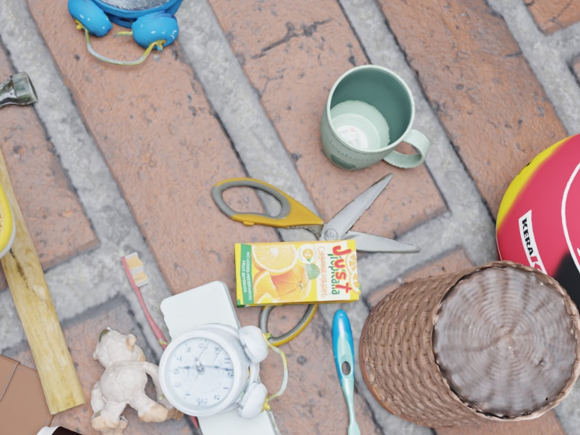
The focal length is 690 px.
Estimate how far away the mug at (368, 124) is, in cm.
67.9
